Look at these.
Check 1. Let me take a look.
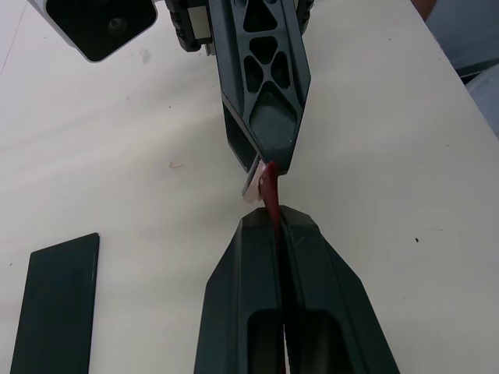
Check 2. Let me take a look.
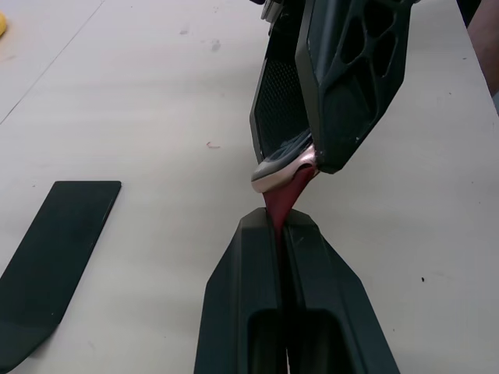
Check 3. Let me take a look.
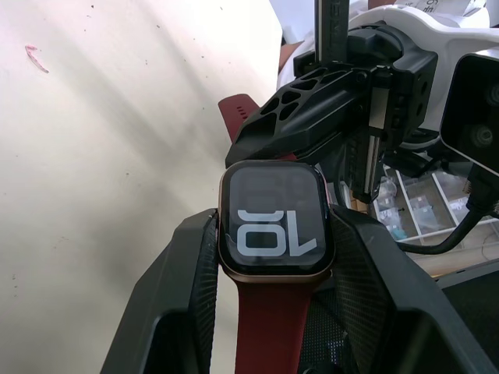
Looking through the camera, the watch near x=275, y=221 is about 3.5 in away.
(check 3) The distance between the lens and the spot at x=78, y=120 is 5.9 in.
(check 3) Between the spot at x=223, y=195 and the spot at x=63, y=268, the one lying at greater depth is the spot at x=63, y=268.
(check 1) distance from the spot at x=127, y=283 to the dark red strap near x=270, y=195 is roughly 6.5 in
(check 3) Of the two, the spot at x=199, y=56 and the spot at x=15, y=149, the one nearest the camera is the spot at x=15, y=149.
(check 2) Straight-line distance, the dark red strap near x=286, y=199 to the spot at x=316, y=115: 0.9 in.
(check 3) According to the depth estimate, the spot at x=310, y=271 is 3.2 in from the camera.
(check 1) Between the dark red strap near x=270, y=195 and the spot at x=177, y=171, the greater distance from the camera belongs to the spot at x=177, y=171.
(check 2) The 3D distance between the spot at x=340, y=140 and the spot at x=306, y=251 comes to 1.1 in.
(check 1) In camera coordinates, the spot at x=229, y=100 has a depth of 3.7 in.
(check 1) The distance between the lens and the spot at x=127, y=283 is 8.3 in.
